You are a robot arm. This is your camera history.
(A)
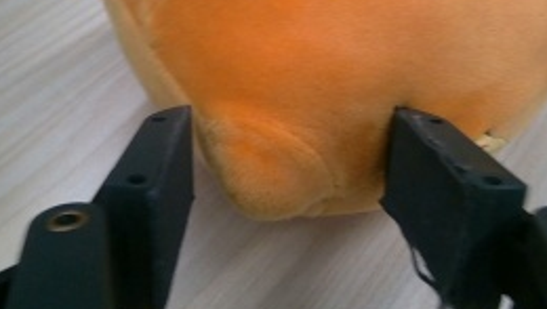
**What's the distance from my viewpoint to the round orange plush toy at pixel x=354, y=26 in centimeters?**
10.6

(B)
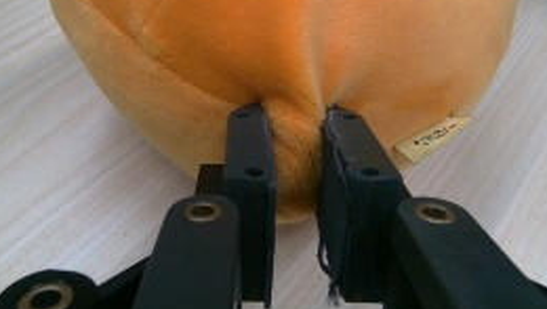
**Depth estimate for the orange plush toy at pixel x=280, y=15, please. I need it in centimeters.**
8.7

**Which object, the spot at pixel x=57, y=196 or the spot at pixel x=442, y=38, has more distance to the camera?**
spot at pixel x=57, y=196

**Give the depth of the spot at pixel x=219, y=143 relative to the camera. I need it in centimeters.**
10.4

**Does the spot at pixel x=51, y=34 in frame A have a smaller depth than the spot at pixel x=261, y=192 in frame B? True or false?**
False.

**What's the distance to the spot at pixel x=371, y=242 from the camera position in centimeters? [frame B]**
7.8

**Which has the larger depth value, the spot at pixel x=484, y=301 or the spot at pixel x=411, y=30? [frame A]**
spot at pixel x=411, y=30

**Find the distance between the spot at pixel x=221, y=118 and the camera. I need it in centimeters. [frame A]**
9.3

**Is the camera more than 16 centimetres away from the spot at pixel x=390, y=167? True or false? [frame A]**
False.

